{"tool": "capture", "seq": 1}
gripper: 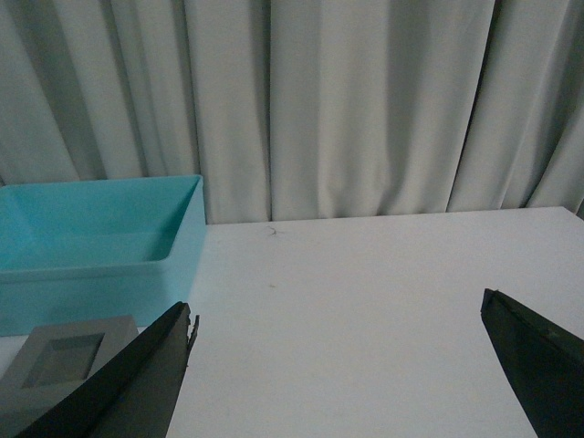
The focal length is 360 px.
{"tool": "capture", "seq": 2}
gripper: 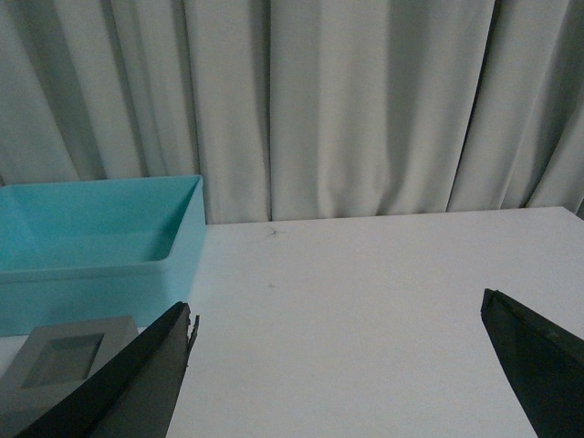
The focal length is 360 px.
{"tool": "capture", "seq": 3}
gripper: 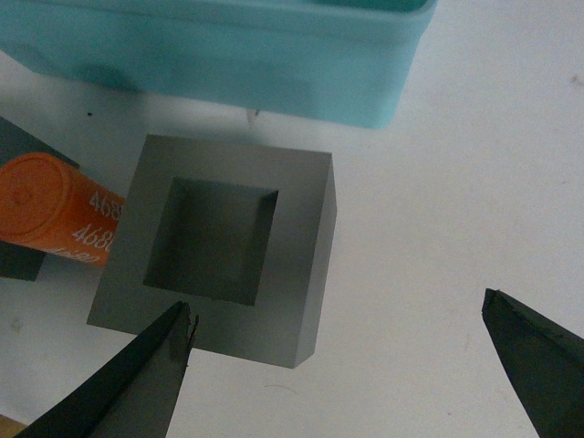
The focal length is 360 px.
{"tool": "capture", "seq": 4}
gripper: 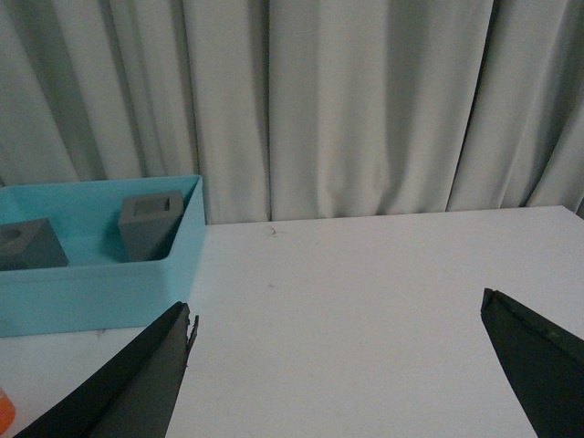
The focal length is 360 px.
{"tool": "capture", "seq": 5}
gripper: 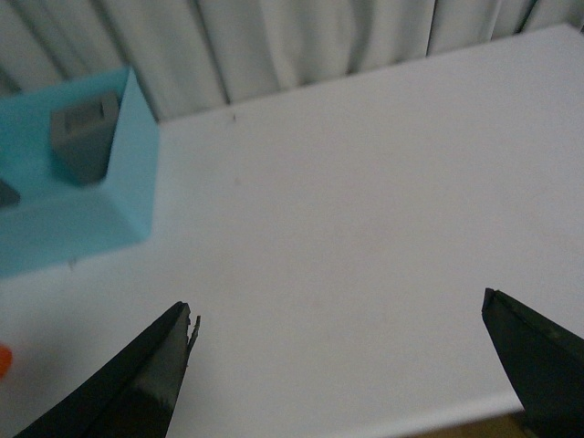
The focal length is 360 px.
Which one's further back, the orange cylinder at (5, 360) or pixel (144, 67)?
pixel (144, 67)
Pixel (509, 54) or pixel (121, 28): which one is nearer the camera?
pixel (121, 28)
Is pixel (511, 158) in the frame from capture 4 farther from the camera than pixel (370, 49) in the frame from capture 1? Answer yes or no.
yes
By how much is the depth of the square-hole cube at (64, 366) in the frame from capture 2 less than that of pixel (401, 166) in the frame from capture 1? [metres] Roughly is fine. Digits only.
0.30
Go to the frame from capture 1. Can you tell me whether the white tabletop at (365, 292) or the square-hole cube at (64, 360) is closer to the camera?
square-hole cube
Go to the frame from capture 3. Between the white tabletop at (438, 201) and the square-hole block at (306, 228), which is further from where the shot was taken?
white tabletop
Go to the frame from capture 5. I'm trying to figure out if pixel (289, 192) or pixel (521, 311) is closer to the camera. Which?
pixel (521, 311)
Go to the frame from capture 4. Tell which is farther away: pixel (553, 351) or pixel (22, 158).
pixel (22, 158)
